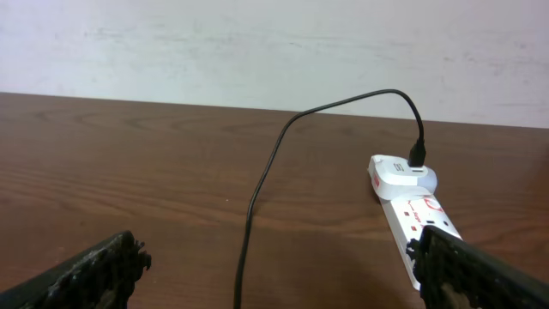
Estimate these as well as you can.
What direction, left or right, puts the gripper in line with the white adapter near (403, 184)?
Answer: The white adapter near (403, 184)? right.
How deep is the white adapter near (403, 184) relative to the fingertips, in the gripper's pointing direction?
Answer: That'd be 20.8 cm.
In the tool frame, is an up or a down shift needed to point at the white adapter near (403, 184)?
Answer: It's down in the gripper's frame.
